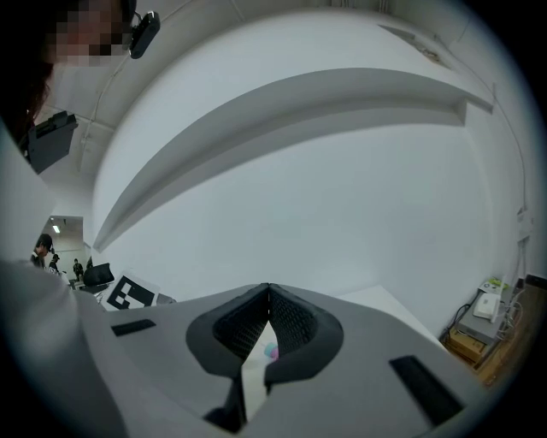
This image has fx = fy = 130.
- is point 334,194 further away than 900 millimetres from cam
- nope
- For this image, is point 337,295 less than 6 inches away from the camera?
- nope
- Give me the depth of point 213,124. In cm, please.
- 38.7 centimetres
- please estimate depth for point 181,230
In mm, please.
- 549 millimetres
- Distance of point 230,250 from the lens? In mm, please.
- 478 millimetres
